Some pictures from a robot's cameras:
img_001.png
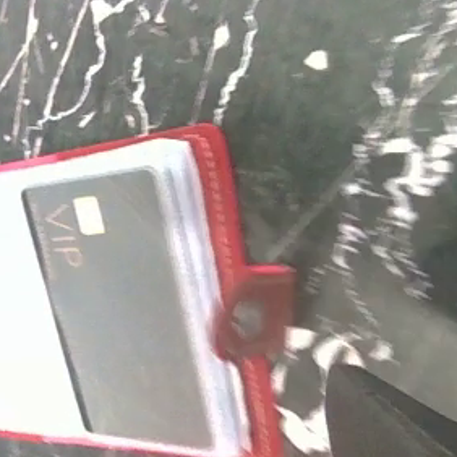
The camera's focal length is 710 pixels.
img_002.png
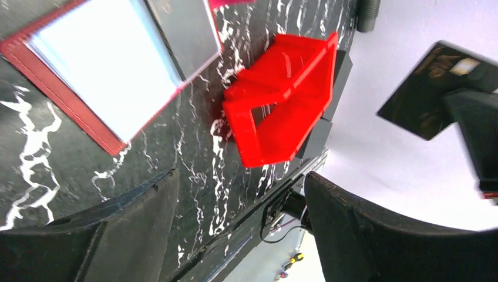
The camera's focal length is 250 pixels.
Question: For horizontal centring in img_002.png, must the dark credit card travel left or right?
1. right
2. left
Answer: 2.

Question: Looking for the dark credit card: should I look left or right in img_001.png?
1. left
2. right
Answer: 1.

